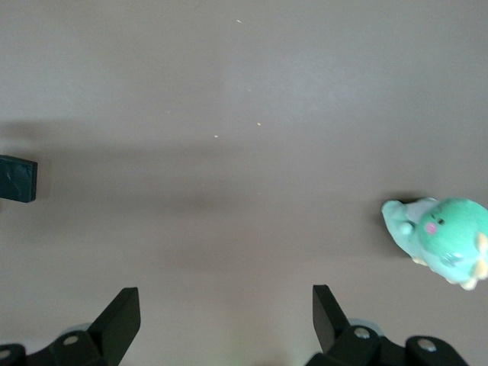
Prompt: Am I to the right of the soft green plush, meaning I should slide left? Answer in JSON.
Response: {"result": false}

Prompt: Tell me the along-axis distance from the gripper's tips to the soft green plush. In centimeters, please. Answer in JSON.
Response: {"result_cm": 25}

